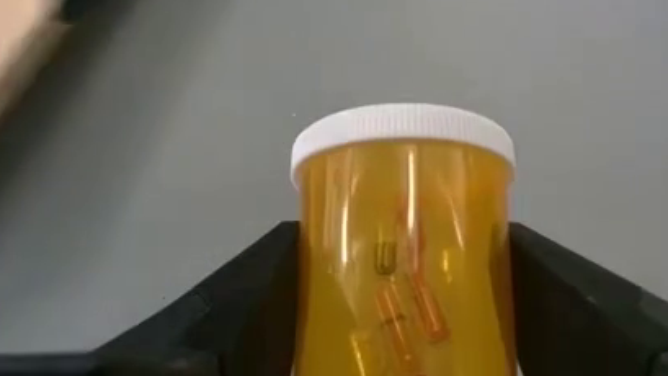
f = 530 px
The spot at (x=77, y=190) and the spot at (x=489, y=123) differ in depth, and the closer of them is the spot at (x=489, y=123).
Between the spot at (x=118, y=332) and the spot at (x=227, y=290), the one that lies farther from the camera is the spot at (x=118, y=332).
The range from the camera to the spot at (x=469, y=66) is 9.8 in.
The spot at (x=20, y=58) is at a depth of 9.0 in.
